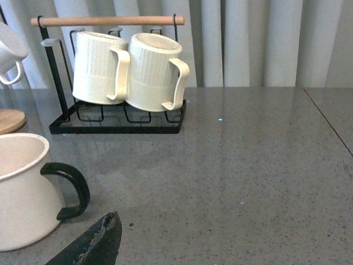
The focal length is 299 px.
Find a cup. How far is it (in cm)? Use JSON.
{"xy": [7, 190], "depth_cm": 25.6}
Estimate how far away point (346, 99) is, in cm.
63.5
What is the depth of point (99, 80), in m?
0.45
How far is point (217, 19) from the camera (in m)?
0.65
